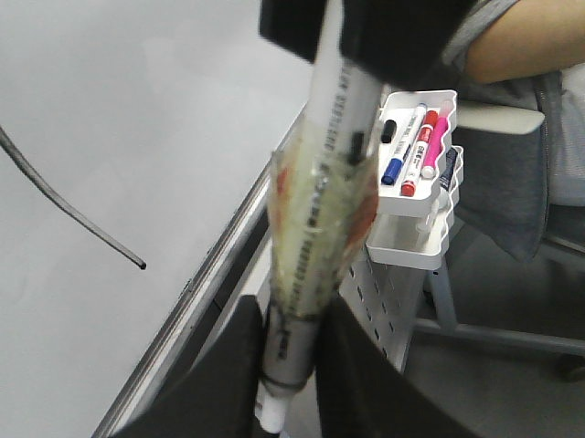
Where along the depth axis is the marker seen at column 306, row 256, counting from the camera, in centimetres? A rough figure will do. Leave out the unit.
8

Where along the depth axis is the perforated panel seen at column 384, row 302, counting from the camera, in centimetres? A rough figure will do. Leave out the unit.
60

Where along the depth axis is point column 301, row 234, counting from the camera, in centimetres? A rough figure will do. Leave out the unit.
8

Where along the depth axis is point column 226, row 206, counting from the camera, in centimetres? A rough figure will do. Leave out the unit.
27

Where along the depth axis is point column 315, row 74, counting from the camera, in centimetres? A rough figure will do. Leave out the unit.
7

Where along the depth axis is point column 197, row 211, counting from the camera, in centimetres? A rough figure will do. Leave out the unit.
25

